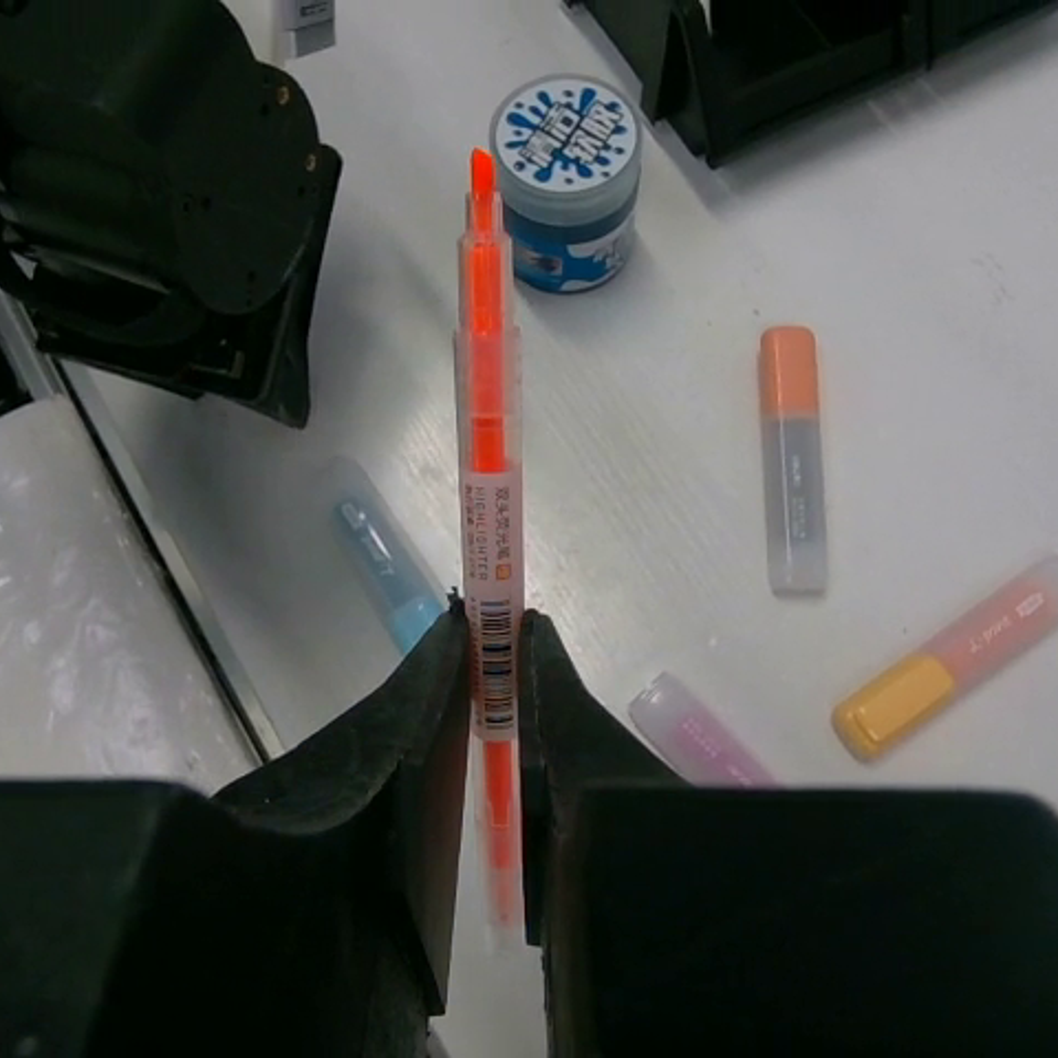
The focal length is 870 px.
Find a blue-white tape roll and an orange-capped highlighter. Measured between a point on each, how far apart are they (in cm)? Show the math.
Blue-white tape roll: at (567, 150), depth ≈ 35.2 cm
Orange-capped highlighter: at (790, 459), depth ≈ 36.7 cm
Difference in the image plane ≈ 15.7 cm
Depth difference = 36.7 − 35.2 = 1.5 cm
Distance = √(difference in the image plane² + depth difference²) = √(15.7² + 1.5²) = 15.8 cm
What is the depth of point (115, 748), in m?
0.346
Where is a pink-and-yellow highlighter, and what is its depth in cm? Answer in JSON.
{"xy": [957, 655], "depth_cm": 33.9}
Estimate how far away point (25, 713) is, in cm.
35.2
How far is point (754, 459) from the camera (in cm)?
38.1
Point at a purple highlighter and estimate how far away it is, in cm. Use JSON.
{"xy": [697, 732], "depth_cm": 33.8}
